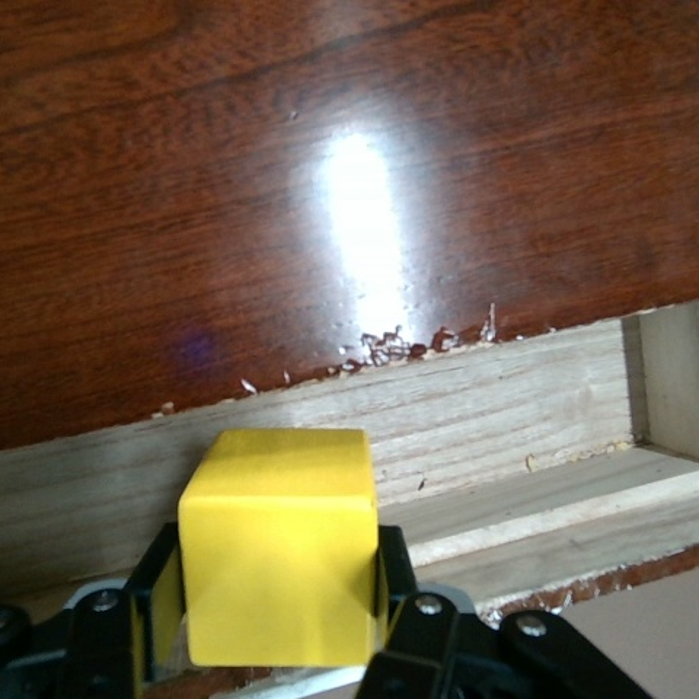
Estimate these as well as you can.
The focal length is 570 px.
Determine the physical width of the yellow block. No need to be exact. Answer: Approximately 0.05 metres.
